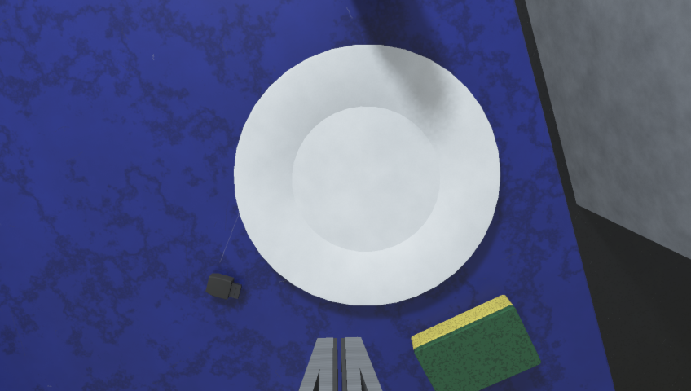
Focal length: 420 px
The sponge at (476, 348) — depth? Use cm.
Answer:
38.1 centimetres.
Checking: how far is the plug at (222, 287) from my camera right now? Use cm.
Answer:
39.1 centimetres.
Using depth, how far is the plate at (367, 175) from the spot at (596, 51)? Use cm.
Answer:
75.4 centimetres.
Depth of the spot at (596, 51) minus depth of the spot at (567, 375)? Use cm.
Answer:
45.4 centimetres.
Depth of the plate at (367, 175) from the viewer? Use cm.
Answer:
37.1 centimetres.
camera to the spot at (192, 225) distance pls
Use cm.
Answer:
38.9 centimetres.
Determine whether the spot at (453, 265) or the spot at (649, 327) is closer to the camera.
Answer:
The spot at (453, 265).
